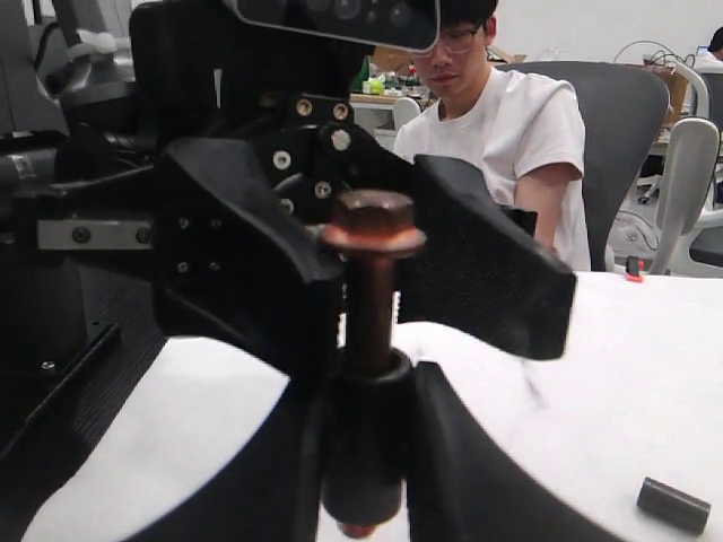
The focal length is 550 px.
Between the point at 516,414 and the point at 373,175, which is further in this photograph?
the point at 516,414

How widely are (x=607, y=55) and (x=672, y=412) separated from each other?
3.55m

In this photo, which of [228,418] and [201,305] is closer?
[201,305]

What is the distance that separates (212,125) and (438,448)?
0.476 feet

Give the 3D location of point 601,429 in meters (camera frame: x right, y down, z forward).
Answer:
(0.157, 0.123, 0.374)

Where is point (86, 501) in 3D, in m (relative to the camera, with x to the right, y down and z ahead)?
(-0.147, 0.134, 0.291)

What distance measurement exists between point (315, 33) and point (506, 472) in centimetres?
15.0

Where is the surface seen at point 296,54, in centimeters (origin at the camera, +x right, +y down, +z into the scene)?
(-2.4, -6.4, 18.6)

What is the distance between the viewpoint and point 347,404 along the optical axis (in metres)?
0.10

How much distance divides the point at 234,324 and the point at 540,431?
0.30 metres

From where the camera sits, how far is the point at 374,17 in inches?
7.19

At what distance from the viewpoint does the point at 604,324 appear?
0.52 m

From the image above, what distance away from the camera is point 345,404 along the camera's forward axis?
102mm

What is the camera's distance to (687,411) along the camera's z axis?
399mm

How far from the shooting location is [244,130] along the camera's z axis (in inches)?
7.23

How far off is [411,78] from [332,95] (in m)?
3.09

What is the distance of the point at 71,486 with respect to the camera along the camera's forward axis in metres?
0.30

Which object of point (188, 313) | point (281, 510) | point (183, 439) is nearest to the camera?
point (281, 510)

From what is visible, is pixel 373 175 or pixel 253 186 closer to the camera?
pixel 253 186

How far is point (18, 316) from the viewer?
14.03 inches

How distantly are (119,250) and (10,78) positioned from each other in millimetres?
283

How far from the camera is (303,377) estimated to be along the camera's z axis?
0.10 meters

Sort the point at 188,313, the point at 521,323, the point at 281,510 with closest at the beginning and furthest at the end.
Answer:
the point at 281,510, the point at 521,323, the point at 188,313
